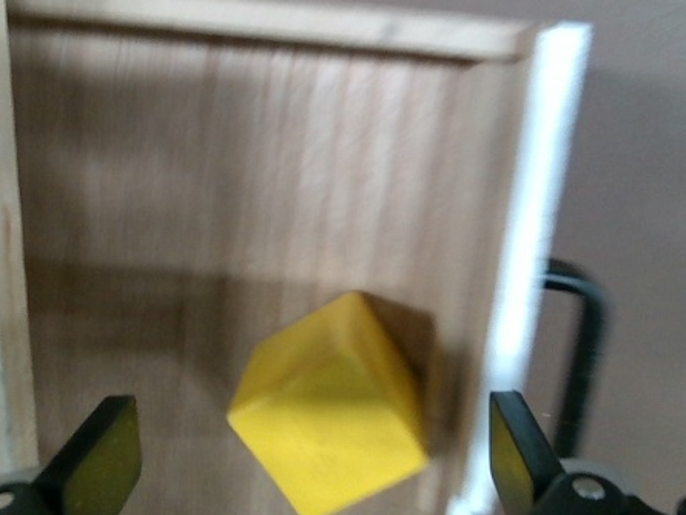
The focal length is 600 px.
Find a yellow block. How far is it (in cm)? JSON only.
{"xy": [332, 407], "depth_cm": 17.1}
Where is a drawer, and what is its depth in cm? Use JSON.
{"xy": [242, 184], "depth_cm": 20.4}
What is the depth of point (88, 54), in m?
0.191
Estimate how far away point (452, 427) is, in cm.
20.1
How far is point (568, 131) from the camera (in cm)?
33.3
